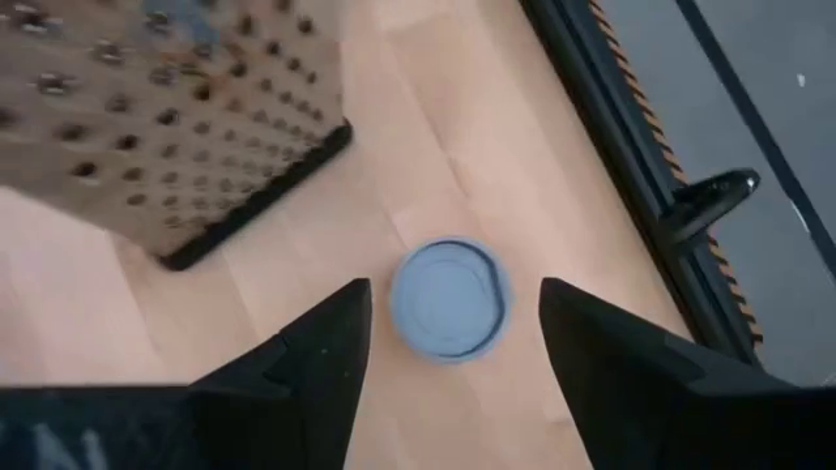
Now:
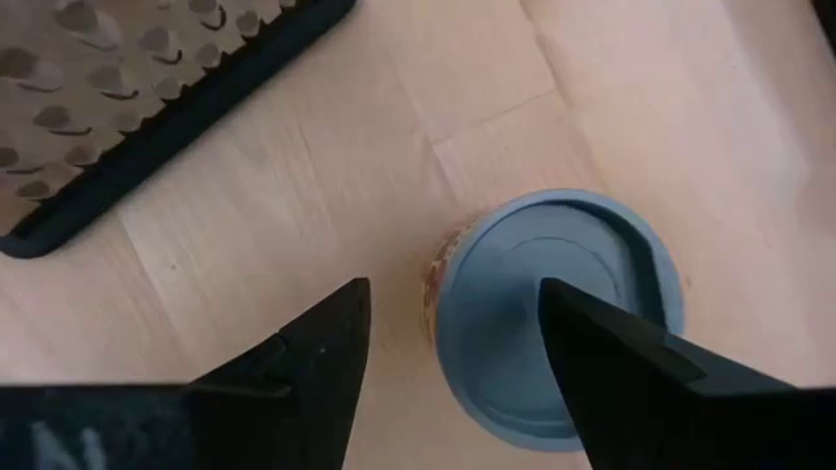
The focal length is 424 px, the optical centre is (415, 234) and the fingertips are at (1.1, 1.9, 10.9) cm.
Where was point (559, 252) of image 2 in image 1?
[451, 267]
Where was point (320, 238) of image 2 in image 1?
[329, 266]
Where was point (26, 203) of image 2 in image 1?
[176, 241]
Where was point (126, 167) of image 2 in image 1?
[225, 225]
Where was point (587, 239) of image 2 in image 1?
[466, 261]
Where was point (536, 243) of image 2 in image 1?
[440, 263]
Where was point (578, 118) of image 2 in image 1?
[471, 202]
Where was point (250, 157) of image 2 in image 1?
[293, 221]
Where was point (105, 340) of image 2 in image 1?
[212, 320]
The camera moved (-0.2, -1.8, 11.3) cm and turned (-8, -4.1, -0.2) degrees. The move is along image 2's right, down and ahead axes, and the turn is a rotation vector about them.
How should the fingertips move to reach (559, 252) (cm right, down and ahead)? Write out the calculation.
Same point in image 1: (451, 267)
Lens distortion: small
Without the rotation = (451, 267) rotated by (8, 4.1, 0.2) degrees = (482, 208)
Parallax in x = 482 - 559 = -77 px
Pixels from centre = 482 - 415 = 67 px
Depth = (focal length × move right - pixels from centre × move ahead) / parallax = (424 × (-0.2) - 67 × 11.3) / (-77) = (-84.8 - 757.1) / (-77) = -841.9 / (-77) = 10.9 cm
Right of the camera = (x - centre x) × depth / focal length = (559 - 415) × 10.9 / 424 = 3.7 cm
Down from the camera = (y - centre y) × depth / focal length = (252 - 234) × 10.9 / 424 = 0.5 cm
Offset = (right, down, depth) - fingertips = (3.7, 0.5, 10.9) - (1.1, 1.9, 10.9) = (2.6, -1.4, 0.0) cm
Between the fingers? maybe
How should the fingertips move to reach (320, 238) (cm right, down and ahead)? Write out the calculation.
Same point in image 1: (329, 266)
Lens distortion: small
Without the rotation = (329, 266) rotated by (8, 4.1, 0.2) degrees = (360, 206)
Parallax in x = 360 - 320 = 40 px
Pixels from centre = 360 - 415 = -55 px
Depth = (focal length × move right - pixels from centre × move ahead) / parallax = (424 × (-0.2) - (-55) × 11.3) / 40 = (-84.8 - (-621.5)) / 40 = 536.7 / 40 = 13.4 cm
Right of the camera = (x - centre x) × depth / focal length = (320 - 415) × 13.4 / 424 = -3.0 cm
Down from the camera = (y - centre y) × depth / focal length = (238 - 234) × 13.4 / 424 = 0.1 cm
Offset = (right, down, depth) - fingertips = (-3.0, 0.1, 13.4) - (1.1, 1.9, 10.9) = (-4.1, -1.8, 2.5) cm
Between the fingers? no
